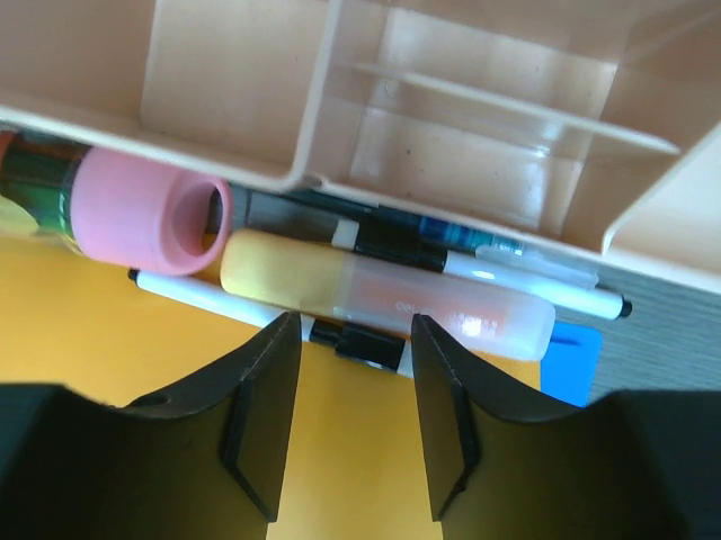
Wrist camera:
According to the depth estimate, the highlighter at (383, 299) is 5.9 in from the camera.
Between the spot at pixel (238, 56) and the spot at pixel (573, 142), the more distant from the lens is the spot at pixel (238, 56).
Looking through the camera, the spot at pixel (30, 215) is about 5.3 in away.
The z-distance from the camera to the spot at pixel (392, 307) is 5.9 in.
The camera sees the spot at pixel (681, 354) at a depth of 6.8 in.
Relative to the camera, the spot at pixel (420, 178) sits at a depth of 6.2 in.
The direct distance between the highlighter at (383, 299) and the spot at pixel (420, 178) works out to 1.8 in.
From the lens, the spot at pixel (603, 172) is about 5.1 in away.
